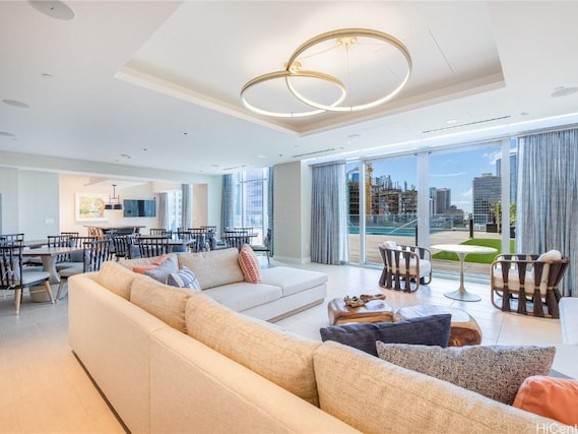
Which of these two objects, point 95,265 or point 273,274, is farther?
point 95,265

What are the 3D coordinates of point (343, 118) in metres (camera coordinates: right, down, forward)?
(0.91, -1.63, 4.80)

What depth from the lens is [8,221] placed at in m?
6.95

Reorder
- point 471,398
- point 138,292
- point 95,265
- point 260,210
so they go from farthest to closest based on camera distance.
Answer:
point 260,210 > point 95,265 > point 138,292 > point 471,398

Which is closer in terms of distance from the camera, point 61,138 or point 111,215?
point 61,138

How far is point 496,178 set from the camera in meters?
5.42

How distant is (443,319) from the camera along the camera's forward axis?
4.32ft

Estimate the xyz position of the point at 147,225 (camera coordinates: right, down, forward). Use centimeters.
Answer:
(-626, 36, 1312)

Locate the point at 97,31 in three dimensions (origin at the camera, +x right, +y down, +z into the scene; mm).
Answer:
(-1478, -1433, 2284)

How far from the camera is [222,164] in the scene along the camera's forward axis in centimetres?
822

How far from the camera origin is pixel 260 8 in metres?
2.36

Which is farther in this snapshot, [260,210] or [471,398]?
[260,210]

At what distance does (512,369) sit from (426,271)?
4370mm

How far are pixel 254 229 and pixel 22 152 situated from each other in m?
6.08

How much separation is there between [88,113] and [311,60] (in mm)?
3164

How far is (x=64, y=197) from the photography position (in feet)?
36.0

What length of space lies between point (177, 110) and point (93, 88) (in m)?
0.94

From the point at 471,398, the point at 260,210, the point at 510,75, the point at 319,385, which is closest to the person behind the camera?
the point at 471,398

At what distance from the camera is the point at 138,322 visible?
1.67 metres

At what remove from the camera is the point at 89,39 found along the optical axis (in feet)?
7.82

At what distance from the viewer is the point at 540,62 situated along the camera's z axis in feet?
8.76

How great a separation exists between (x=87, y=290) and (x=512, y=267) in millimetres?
5458

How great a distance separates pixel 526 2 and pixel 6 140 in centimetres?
766
